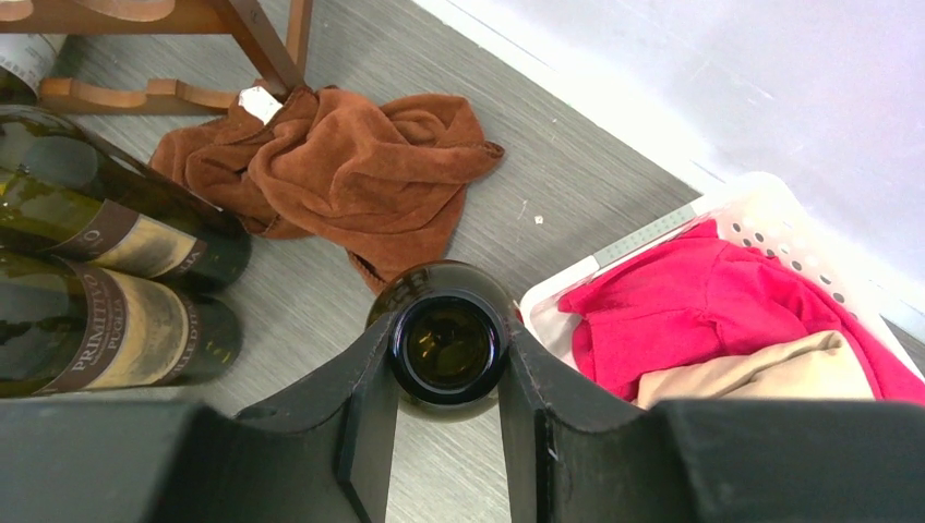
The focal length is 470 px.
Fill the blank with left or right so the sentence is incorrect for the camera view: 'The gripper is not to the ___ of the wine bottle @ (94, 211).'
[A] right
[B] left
[A]

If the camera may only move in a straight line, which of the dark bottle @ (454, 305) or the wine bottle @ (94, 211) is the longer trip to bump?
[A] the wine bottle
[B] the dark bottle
[A]

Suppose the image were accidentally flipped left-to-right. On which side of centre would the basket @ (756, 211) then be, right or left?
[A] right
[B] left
[B]

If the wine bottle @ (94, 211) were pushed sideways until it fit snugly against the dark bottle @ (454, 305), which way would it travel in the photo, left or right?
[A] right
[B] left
[A]

